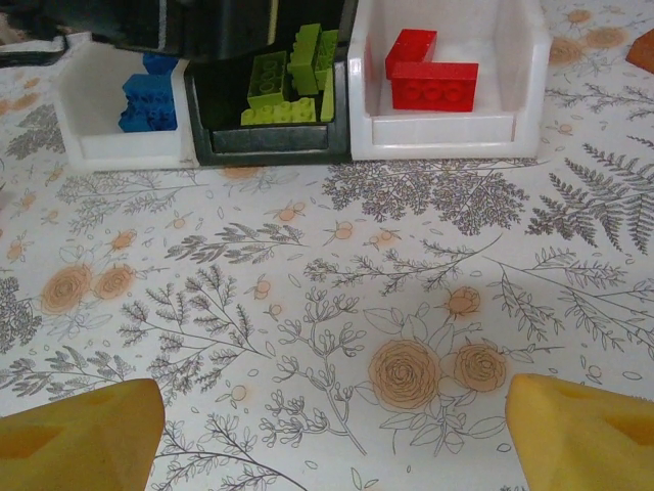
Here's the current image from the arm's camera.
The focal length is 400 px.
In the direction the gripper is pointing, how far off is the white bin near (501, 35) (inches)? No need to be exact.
About 12 in.
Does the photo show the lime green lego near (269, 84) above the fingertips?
Yes.
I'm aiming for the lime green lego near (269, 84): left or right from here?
Left.
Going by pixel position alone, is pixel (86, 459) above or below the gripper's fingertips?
Below.
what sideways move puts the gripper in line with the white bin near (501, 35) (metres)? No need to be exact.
0.14 m to the right.
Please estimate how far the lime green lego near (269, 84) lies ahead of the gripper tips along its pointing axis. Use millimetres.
About 307 mm.
